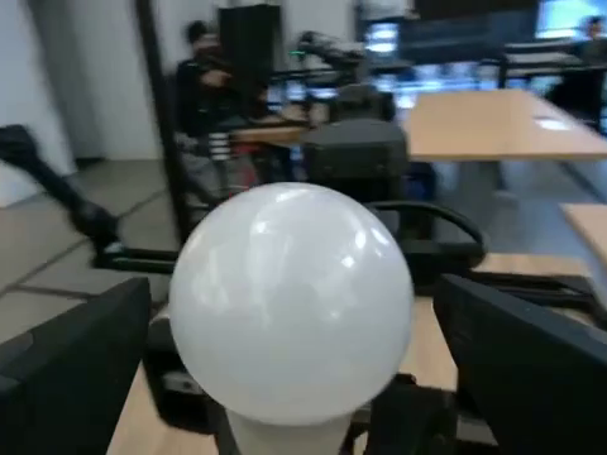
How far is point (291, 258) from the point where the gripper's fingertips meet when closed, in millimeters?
25

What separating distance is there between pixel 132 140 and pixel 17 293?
9.974 feet

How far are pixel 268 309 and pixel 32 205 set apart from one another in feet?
17.540

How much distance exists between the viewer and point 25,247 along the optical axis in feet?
11.071

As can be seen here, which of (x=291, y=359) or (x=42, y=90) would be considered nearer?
(x=291, y=359)

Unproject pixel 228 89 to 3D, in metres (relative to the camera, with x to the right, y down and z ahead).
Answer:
(-0.502, -0.919, 2.688)

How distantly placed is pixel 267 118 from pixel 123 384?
279.1 cm

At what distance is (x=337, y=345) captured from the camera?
8.7 cm

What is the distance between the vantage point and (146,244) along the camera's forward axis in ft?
10.132

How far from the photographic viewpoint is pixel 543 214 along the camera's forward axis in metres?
3.052

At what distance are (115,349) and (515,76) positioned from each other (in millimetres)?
4363

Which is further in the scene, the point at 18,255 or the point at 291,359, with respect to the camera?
the point at 18,255

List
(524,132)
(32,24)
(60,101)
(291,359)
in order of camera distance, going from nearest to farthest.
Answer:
(291,359), (524,132), (32,24), (60,101)

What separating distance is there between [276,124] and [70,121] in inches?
152.71

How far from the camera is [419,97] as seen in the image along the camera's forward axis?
3362 millimetres

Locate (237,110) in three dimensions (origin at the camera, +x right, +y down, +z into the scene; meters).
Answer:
(-0.449, -0.786, 2.728)

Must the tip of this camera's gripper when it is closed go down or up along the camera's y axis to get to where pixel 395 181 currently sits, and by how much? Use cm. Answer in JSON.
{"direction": "up", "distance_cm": 4.2}

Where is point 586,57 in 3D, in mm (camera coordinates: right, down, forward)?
(2439, -1475, 3753)

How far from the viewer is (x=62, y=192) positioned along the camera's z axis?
2.978 feet

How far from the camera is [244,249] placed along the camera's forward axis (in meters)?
0.090

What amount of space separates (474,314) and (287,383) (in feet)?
0.143

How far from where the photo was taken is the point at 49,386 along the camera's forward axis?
6.2 centimetres

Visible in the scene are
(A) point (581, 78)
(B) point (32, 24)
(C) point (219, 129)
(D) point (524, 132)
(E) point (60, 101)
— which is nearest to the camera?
(D) point (524, 132)

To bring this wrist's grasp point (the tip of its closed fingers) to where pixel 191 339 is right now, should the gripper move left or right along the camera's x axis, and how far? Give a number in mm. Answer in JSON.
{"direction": "left", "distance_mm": 25}

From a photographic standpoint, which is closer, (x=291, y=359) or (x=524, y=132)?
(x=291, y=359)

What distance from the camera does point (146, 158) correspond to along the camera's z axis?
5361 millimetres

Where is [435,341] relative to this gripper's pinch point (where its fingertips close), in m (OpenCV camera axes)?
(0.208, 0.164, 0.563)
